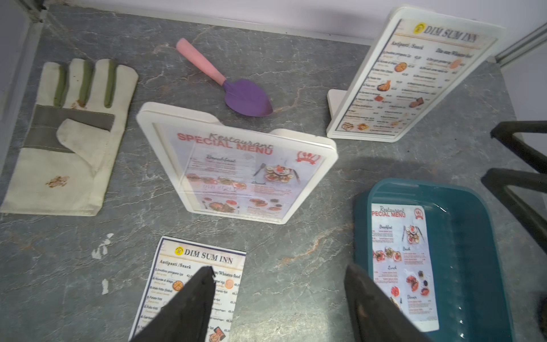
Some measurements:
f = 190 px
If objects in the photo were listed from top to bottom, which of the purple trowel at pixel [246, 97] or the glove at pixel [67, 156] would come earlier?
The purple trowel.
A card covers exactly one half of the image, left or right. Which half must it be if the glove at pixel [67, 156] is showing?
Right.
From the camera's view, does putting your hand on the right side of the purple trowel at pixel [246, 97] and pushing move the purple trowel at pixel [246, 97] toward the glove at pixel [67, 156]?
Yes.
